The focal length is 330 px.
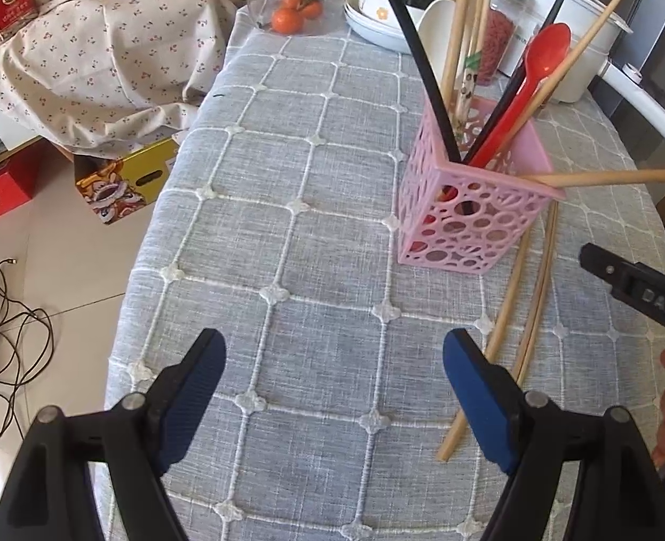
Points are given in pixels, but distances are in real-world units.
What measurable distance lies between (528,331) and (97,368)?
2.004 feet

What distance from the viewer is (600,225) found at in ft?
0.864

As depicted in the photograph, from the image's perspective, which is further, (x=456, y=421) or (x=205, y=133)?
(x=205, y=133)

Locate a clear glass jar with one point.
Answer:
(294, 3)

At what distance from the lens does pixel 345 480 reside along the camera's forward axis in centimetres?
15.9

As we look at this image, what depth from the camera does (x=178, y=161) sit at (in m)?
0.248

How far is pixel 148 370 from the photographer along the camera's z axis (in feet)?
0.567

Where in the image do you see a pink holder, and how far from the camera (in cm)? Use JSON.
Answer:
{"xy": [470, 211], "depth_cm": 16.7}

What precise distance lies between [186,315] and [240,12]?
44.7 cm

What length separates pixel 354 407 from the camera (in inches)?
7.06

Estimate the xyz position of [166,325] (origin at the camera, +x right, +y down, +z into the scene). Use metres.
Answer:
(-0.105, 0.036, 0.189)

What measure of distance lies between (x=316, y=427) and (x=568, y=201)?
31.5 cm

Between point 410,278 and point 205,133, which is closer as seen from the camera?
point 410,278

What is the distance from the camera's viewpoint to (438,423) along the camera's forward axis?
17.7cm

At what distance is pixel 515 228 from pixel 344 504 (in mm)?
188

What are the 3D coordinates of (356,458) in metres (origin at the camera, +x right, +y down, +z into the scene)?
(0.014, 0.108, 0.166)

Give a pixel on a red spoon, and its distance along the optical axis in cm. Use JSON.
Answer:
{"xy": [535, 78], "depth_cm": 14.2}

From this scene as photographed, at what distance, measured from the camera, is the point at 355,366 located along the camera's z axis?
19.1 cm

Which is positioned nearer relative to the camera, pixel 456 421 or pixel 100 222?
pixel 456 421

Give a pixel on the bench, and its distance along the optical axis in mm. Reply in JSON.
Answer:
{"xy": [294, 286], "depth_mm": 210}

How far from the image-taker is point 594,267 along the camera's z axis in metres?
0.166
